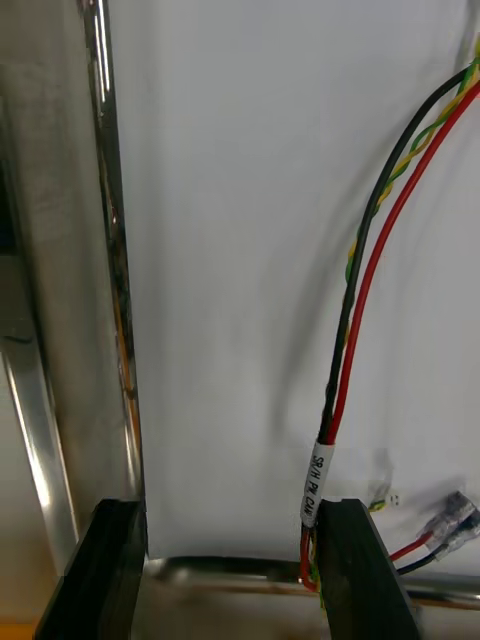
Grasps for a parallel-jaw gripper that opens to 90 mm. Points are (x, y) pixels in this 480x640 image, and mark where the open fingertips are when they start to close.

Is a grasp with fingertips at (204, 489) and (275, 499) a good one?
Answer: No

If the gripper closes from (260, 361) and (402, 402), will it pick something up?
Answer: Yes

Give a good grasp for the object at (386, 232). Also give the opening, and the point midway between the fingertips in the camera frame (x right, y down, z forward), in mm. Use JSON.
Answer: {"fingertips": [[257, 356], [395, 387]], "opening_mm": 40, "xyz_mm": [27, 15, 111]}

